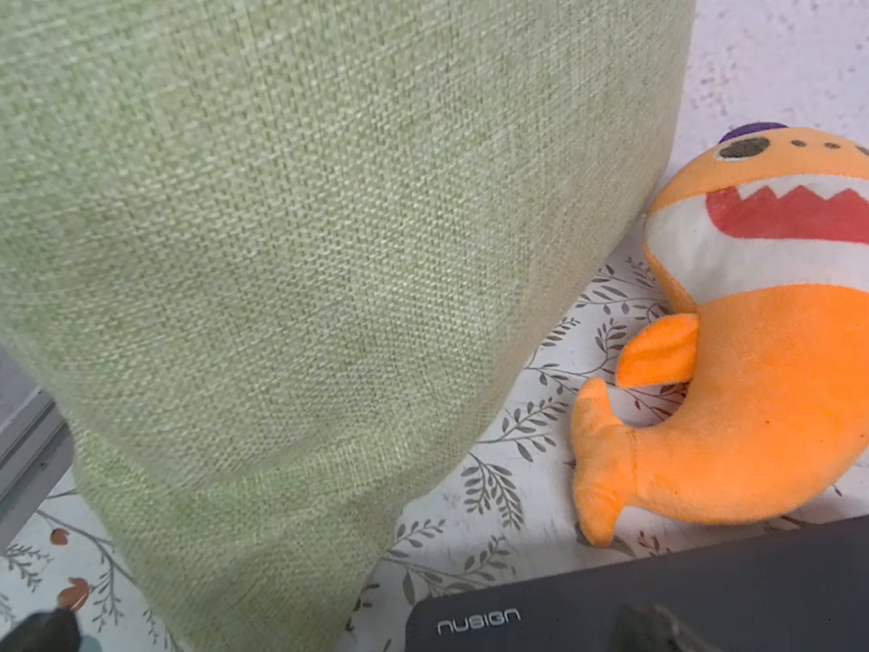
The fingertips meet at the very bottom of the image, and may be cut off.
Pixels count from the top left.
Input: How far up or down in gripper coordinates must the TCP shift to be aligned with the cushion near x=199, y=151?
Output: up 2.5 in
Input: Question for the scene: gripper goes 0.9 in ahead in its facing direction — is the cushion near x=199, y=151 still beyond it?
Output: yes
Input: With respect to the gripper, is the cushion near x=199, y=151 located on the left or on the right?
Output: left
